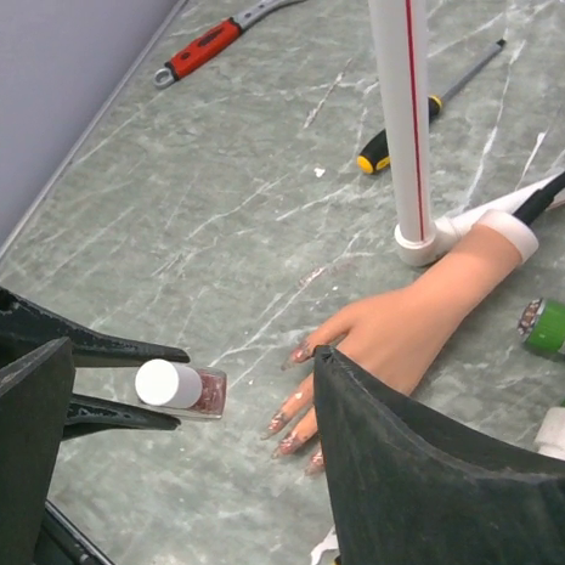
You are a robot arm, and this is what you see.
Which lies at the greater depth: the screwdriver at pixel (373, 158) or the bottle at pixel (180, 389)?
the screwdriver
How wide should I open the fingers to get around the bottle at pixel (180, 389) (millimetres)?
20 millimetres
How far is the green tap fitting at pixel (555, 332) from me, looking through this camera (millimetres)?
388 millimetres
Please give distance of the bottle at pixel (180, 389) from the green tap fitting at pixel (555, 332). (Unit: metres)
0.333 metres
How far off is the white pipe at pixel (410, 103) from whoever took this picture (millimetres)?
290 millimetres
